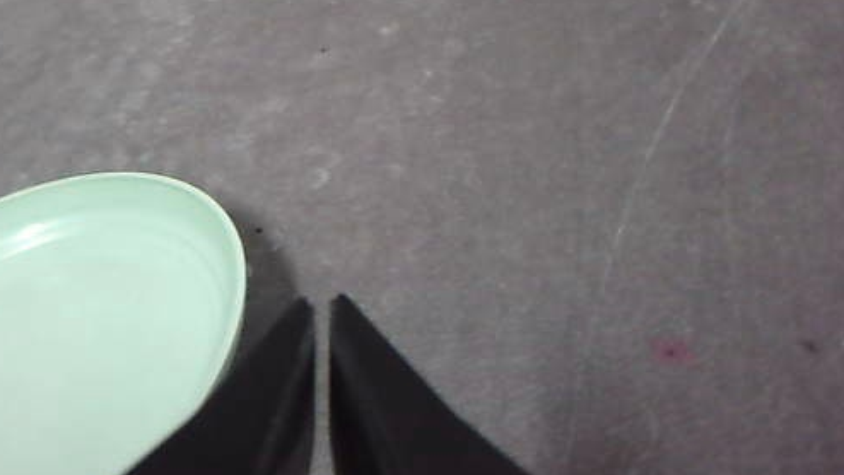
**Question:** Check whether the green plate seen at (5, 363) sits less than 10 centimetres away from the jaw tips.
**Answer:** no

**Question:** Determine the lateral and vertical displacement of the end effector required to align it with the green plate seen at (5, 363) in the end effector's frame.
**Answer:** 12.7 centimetres to the left, 12.7 centimetres down

